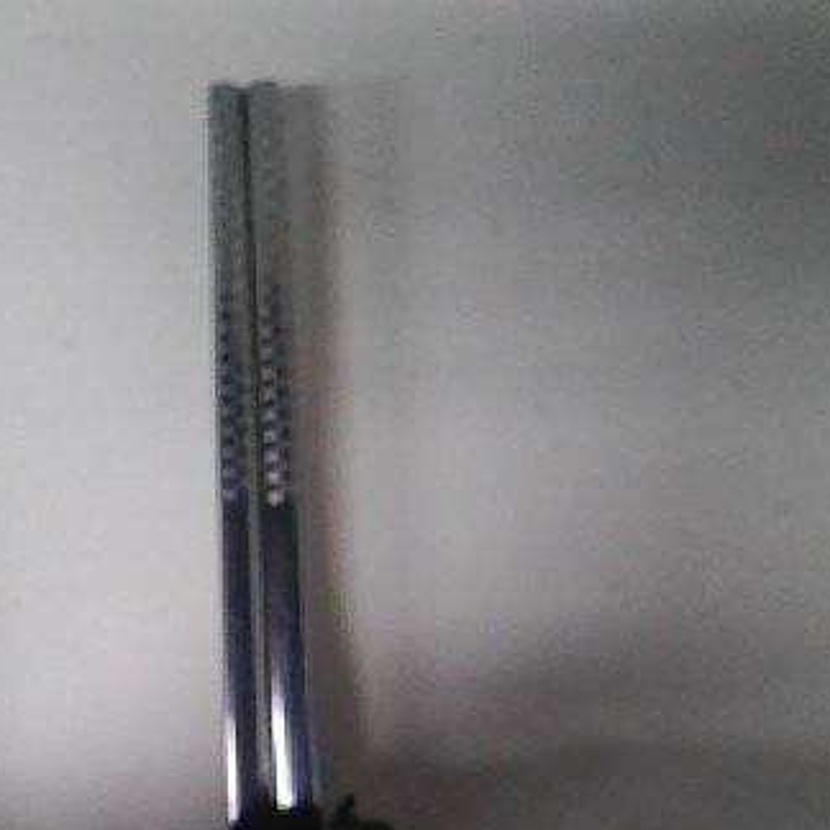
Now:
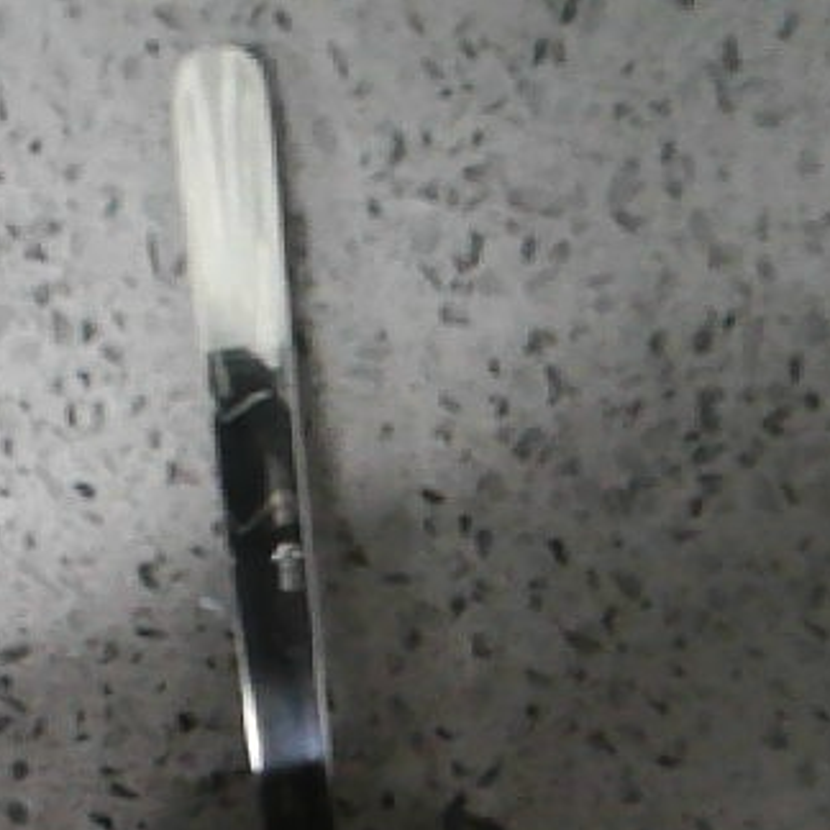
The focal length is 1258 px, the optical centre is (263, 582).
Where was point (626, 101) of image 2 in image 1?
out of view
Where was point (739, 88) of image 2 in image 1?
out of view
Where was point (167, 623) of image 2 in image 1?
out of view
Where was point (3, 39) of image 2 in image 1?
out of view
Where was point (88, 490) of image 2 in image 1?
out of view
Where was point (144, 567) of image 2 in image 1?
out of view
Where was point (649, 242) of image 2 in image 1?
out of view
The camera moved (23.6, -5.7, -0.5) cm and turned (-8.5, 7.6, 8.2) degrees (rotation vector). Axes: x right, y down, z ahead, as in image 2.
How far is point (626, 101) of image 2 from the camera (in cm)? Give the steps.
Same point in image 1: out of view, so can't triangulate
Estimated depth ~ 11.4 cm
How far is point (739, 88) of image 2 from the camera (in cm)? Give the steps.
Same point in image 1: out of view, so can't triangulate
Estimated depth ~ 11.3 cm
